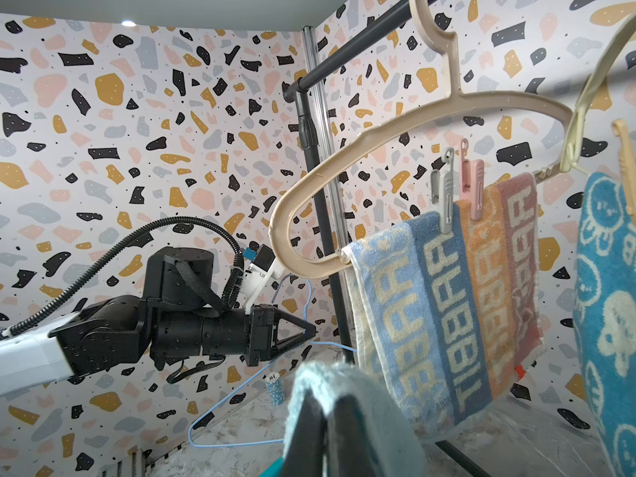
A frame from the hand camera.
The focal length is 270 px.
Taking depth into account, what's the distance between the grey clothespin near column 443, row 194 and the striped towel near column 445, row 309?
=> It comes to 10.1 cm.
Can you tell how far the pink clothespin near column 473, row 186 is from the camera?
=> About 26.5 cm from the camera.
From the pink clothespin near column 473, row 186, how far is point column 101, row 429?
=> About 90.3 cm.
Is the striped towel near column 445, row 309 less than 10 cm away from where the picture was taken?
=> No.
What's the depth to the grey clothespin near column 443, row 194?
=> It's 23.8 cm away.
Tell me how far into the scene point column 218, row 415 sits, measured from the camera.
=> Maybe 78.8 cm.
